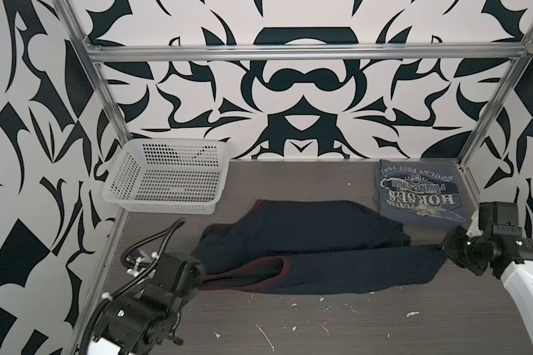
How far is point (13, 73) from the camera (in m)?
0.72
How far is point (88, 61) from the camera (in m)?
0.95
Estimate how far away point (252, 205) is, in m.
1.09
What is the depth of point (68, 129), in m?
0.91
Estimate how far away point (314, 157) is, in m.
1.28
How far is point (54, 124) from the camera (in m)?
0.85
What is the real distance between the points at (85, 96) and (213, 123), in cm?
37.7
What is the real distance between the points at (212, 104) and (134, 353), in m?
0.82
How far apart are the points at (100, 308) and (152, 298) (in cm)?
7.2
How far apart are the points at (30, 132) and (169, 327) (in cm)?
57.1
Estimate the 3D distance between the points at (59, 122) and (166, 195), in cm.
36.6
